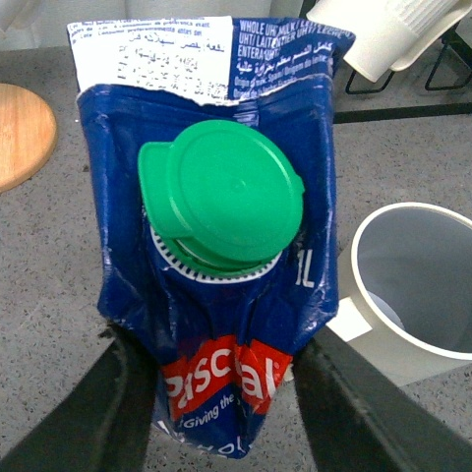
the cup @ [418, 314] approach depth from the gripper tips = 11 cm
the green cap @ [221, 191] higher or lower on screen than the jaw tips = higher
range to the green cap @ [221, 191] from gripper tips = 4 cm
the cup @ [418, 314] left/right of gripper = right
